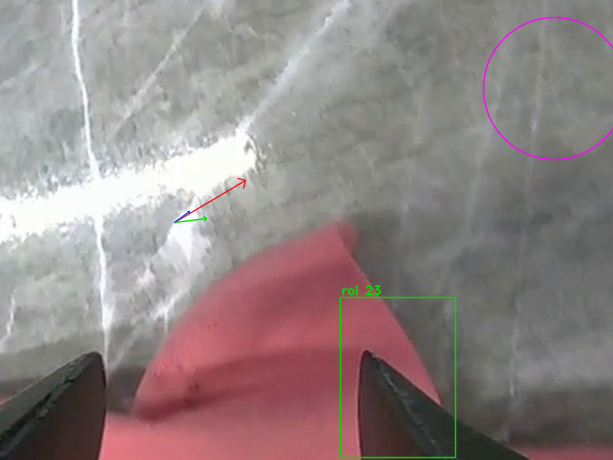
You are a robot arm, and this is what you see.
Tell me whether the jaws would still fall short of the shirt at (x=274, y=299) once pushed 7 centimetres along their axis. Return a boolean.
False
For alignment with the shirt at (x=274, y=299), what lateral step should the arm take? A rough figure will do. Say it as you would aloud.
Right by one centimetre.
